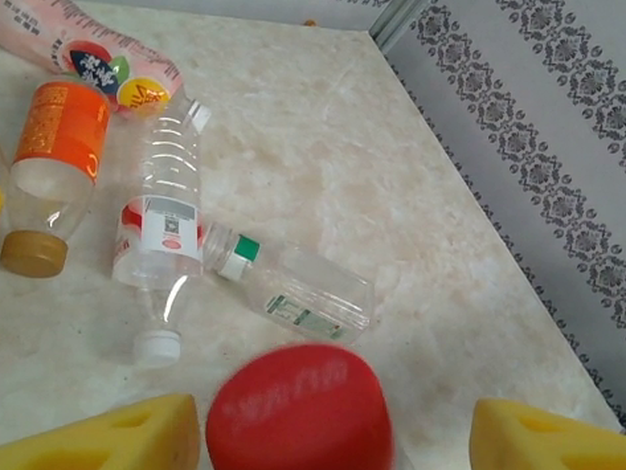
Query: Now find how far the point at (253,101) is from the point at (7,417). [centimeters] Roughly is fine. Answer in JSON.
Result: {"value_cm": 41}
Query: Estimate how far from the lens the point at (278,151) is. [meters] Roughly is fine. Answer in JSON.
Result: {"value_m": 0.60}
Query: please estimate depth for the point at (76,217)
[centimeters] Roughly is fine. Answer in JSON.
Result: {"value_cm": 40}
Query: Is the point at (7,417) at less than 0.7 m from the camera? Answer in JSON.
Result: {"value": true}
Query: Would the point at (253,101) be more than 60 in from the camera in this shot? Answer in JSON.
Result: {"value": false}
